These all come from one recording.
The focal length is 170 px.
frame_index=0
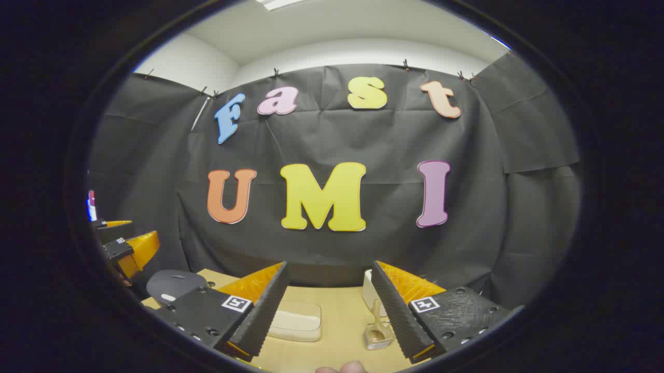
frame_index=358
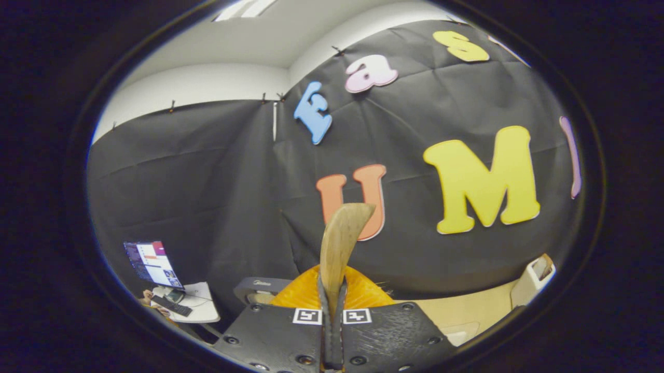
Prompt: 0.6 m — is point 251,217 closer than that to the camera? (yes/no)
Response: no

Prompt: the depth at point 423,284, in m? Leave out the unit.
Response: 0.474

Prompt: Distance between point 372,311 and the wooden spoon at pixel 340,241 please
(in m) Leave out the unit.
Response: 0.051

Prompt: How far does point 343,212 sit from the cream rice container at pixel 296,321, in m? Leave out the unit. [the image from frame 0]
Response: 0.481

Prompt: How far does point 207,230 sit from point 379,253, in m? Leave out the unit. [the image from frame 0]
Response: 0.849

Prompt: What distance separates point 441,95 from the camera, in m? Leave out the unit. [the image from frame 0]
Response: 0.579

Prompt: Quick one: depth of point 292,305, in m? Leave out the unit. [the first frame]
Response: 0.514

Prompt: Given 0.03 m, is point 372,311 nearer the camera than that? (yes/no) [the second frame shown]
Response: no

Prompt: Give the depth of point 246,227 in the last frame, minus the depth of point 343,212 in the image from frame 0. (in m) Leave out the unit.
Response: 0.272

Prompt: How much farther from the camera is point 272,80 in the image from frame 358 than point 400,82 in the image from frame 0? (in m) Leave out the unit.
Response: 0.408

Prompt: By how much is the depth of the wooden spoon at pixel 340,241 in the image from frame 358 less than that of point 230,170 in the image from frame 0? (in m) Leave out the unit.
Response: 0.625

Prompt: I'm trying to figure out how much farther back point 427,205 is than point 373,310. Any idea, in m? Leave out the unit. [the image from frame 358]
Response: 0.378

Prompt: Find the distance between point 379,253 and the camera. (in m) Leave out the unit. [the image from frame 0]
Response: 0.636

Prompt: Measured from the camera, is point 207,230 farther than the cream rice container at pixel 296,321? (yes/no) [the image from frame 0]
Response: yes

